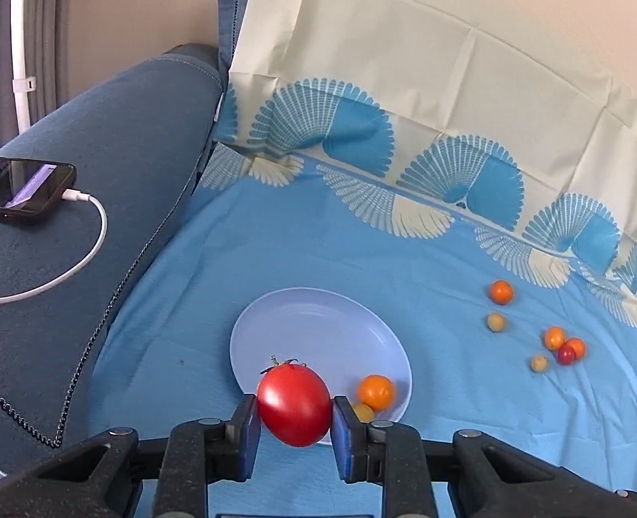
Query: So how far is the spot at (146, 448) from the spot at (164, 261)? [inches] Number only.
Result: 14.9
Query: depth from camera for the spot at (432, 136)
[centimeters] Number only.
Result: 68.8
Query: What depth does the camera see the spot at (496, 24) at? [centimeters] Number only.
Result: 58.8
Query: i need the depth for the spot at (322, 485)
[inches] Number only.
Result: 12.5
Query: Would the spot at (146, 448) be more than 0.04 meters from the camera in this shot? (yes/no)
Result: yes
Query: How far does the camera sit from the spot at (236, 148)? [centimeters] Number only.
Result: 67.6
